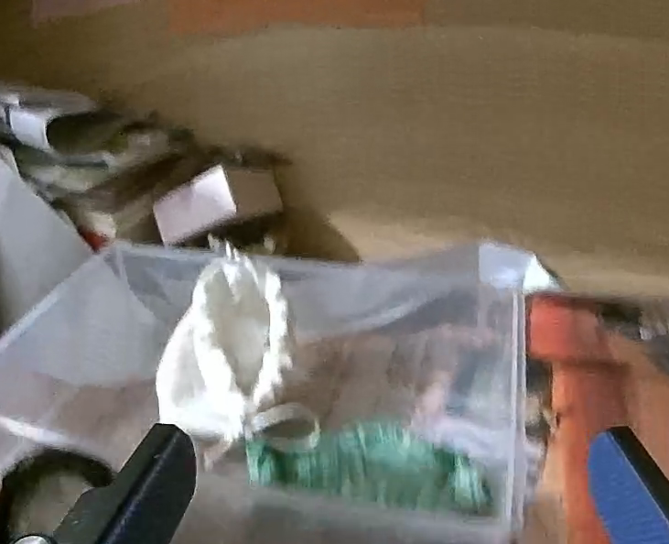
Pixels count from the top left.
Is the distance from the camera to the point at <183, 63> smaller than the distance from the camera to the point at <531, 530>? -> Nope.
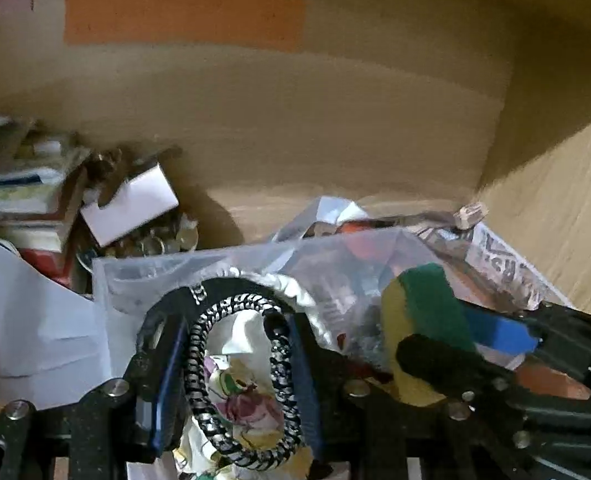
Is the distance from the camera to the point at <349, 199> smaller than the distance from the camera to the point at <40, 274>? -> Nope.
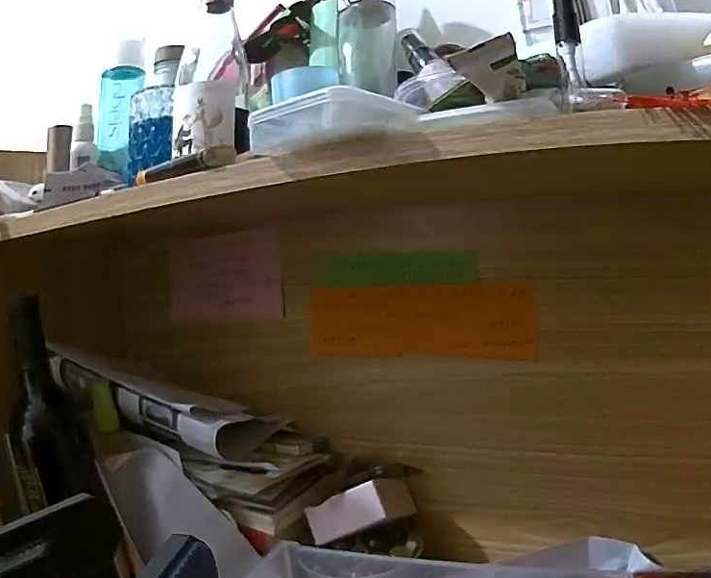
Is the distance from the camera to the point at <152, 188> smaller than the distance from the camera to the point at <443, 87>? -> Nope.
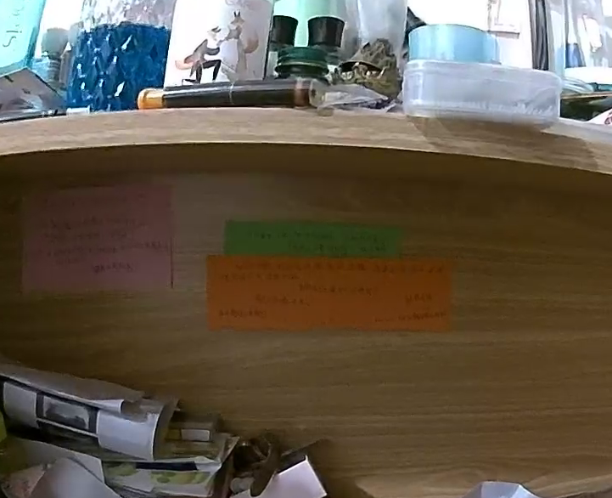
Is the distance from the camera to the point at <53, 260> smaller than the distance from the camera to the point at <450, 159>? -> Nope.
